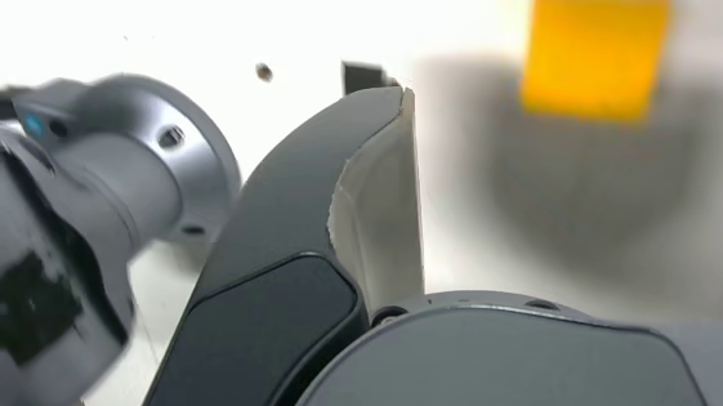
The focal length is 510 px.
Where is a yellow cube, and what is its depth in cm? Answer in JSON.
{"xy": [597, 44], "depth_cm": 15.6}
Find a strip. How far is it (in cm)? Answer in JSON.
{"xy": [365, 74], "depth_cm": 22.6}
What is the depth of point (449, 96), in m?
0.22
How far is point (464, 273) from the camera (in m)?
0.27
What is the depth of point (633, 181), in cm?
21.6
